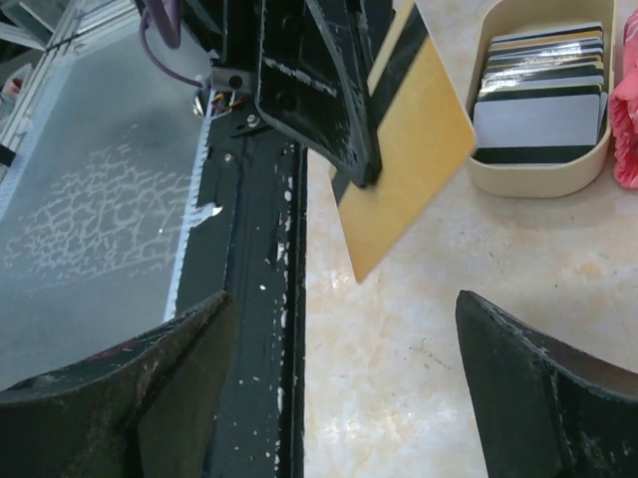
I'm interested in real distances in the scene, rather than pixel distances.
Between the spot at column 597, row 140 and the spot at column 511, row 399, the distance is 25.8 centimetres.
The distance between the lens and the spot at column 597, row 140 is 28.0 centimetres.
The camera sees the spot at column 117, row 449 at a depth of 7.8 centimetres.
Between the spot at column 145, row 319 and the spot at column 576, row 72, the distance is 42.5 centimetres.
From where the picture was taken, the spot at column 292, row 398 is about 32.1 centimetres away.
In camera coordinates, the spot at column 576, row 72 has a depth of 30.5 centimetres.
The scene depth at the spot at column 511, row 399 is 9.6 centimetres.
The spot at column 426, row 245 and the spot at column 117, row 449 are 28.1 centimetres apart.
